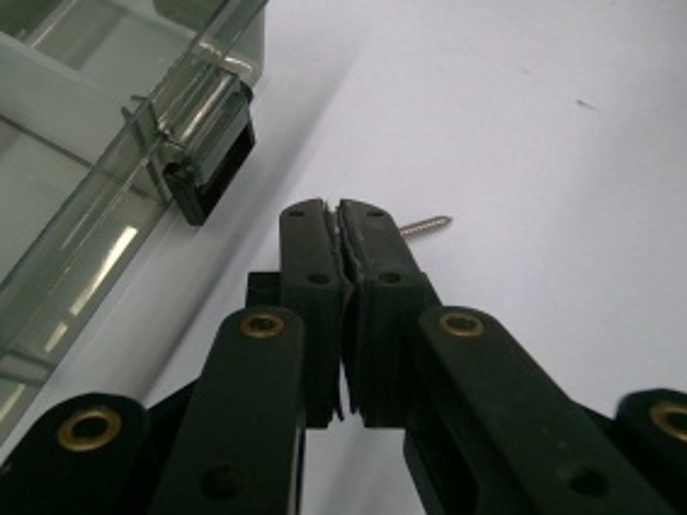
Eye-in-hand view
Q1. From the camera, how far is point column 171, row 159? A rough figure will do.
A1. About 4in

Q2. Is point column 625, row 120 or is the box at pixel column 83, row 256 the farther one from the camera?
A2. Point column 625, row 120

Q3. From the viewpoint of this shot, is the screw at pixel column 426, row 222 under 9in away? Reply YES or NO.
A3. YES

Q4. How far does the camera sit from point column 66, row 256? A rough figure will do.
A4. About 3in

